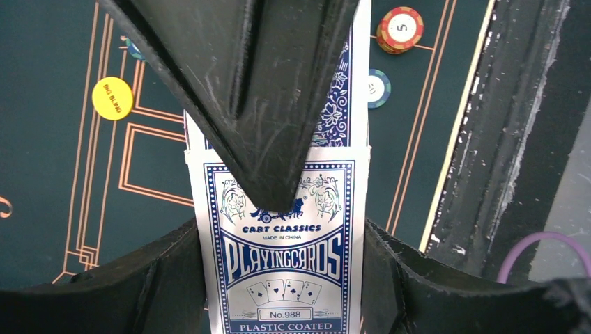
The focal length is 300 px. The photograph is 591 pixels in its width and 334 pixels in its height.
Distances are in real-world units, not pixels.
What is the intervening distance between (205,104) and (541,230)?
1.230 ft

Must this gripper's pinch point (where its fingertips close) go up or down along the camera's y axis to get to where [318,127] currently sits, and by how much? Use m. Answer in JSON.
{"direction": "up", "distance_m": 0.038}

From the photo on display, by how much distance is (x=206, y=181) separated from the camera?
0.351 feet

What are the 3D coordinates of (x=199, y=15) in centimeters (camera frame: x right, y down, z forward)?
(-2.3, -3.5, 6.7)

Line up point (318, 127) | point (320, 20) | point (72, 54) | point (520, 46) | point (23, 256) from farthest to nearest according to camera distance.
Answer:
point (23, 256), point (72, 54), point (520, 46), point (318, 127), point (320, 20)

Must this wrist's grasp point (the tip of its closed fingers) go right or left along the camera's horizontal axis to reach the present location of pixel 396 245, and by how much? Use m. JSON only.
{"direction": "right", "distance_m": 0.042}

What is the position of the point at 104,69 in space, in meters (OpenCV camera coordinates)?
(-0.222, -0.114, 0.336)

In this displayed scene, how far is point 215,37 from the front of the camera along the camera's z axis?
6.9cm

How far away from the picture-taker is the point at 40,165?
35.6 centimetres

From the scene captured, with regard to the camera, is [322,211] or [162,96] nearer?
[322,211]

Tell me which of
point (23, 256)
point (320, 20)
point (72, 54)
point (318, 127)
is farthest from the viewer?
point (23, 256)

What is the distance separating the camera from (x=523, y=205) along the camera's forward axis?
312 millimetres

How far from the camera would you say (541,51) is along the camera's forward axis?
11.67 inches

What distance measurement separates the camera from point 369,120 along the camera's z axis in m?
0.32

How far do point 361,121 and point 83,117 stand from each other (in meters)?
0.37

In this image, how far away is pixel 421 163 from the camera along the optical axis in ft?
1.05

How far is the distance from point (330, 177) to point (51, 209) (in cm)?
40.7

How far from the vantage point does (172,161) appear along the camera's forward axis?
342 mm

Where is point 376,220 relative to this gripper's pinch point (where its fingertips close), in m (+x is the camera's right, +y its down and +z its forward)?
(0.093, 0.032, 0.183)

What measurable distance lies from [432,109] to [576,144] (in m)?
0.15

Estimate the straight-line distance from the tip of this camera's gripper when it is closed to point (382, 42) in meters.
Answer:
0.23

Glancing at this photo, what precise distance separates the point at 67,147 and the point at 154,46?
37.0cm

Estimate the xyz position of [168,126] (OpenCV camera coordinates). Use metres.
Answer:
(-0.149, -0.049, 0.338)

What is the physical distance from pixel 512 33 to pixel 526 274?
0.25m

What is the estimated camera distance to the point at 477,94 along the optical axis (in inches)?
12.13

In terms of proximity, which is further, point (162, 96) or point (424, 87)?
point (162, 96)

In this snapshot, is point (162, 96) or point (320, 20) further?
point (162, 96)
